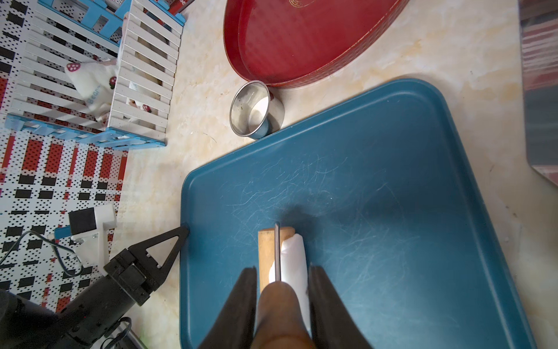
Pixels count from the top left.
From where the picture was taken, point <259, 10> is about 31.4 centimetres away.
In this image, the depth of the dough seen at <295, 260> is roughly 18.5 centimetres.
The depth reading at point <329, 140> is 21.7 centimetres.
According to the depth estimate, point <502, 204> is 14.2 centimetres from the camera.
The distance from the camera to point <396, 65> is 19.5 centimetres.
